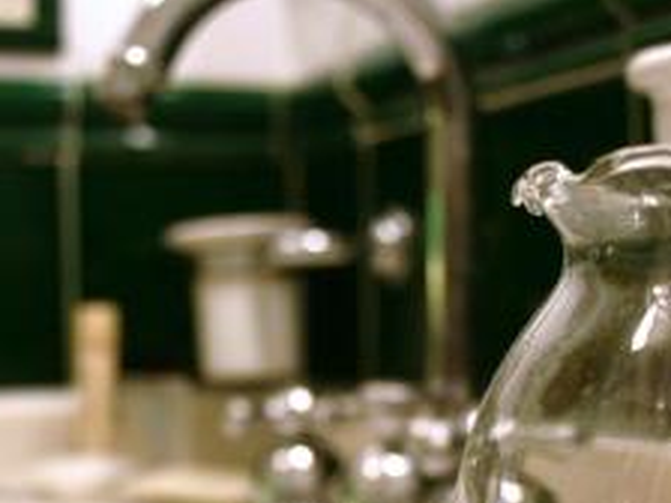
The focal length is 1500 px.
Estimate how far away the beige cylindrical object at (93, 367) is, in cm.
128.5
